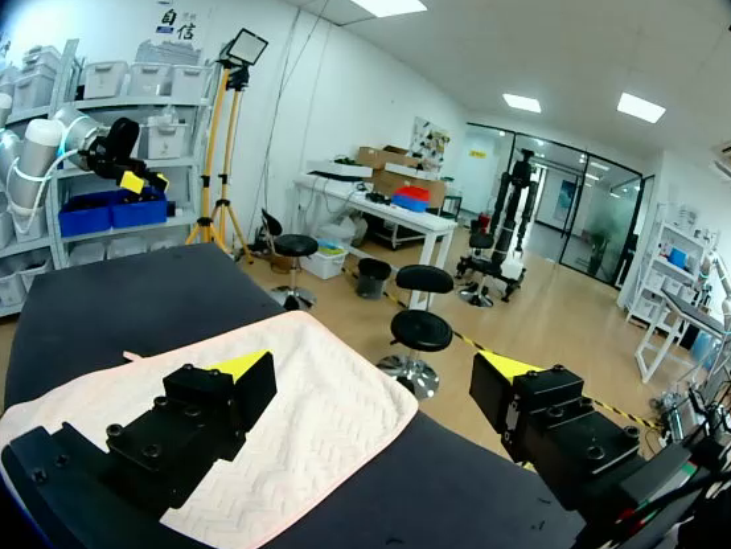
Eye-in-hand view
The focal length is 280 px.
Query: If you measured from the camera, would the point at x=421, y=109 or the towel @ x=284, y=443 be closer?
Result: towel @ x=284, y=443
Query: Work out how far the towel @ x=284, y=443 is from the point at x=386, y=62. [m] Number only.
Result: 3.29
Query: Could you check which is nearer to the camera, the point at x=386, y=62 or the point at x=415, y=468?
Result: point at x=415, y=468
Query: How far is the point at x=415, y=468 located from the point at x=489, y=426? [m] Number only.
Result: 1.11
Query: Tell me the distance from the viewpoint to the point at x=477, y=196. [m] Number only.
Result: 4.16
